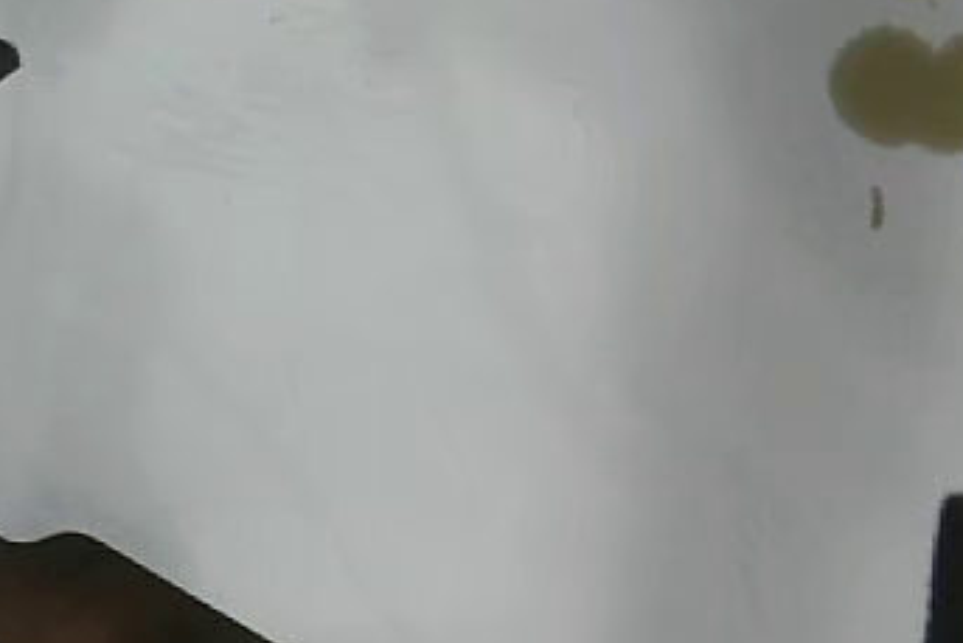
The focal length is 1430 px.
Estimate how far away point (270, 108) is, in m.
0.439
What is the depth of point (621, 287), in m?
0.372
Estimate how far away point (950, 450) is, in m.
0.326
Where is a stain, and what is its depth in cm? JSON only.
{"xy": [899, 91], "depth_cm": 32.2}
